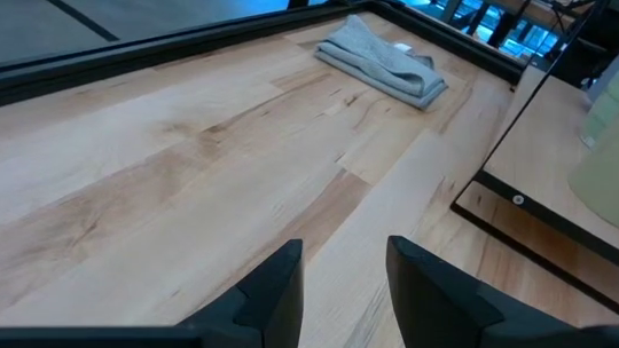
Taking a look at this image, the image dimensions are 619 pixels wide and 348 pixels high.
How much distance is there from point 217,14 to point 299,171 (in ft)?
9.134

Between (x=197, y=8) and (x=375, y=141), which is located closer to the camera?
(x=375, y=141)

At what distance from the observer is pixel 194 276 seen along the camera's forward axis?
0.200m

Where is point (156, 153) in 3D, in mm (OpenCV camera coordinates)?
(-108, -14, 262)

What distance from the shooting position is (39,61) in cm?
27.5

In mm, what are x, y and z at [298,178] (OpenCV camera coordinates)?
(-8, 3, 288)

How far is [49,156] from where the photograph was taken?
0.232 metres

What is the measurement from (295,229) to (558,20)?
1.911 metres

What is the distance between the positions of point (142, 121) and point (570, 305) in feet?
1.145

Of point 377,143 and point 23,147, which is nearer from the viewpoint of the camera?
point 23,147

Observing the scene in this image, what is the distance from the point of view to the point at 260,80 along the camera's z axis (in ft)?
1.267

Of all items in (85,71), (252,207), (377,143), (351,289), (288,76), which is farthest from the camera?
(288,76)

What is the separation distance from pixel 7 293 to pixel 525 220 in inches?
14.64

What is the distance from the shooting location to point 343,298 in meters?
0.217

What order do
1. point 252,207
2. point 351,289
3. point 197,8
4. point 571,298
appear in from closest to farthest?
point 351,289
point 252,207
point 571,298
point 197,8

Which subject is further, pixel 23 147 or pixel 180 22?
pixel 180 22

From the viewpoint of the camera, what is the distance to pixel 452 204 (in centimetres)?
31.8

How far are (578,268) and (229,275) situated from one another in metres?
0.286

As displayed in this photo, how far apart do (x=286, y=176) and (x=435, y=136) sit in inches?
8.01

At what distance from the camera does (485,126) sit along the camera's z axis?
1.547 feet

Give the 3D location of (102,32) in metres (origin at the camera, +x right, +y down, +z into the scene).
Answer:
(-1.137, -0.776, 2.052)

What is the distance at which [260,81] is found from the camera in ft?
1.260

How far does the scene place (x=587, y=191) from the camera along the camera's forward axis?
29.5cm
